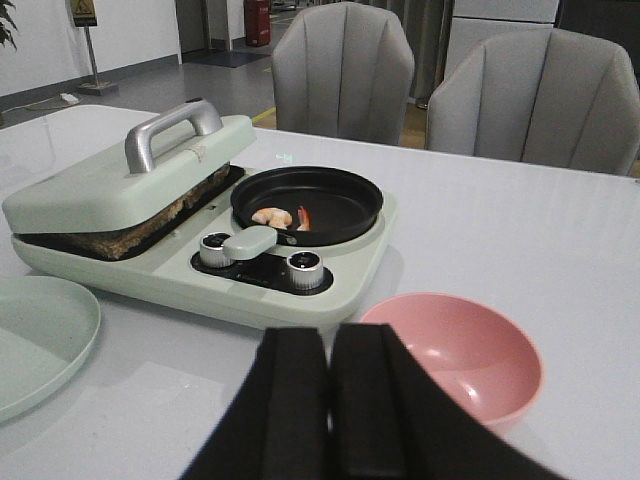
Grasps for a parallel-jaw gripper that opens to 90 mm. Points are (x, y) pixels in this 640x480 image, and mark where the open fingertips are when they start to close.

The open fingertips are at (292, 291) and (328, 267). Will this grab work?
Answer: Yes

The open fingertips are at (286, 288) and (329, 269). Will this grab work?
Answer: Yes

